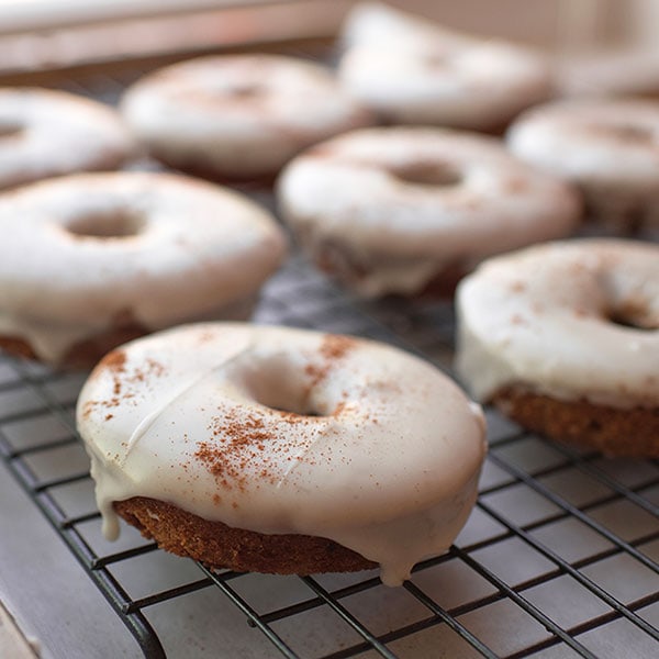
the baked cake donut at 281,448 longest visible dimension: 0.078 m
